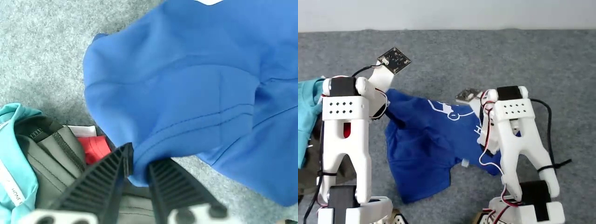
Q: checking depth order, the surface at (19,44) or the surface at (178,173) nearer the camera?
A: the surface at (178,173)
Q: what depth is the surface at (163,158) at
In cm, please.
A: 11.4 cm
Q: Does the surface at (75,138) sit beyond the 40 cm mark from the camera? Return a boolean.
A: false
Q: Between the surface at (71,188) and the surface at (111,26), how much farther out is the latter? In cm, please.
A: 14.4 cm
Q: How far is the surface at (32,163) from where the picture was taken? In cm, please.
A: 20.6 cm
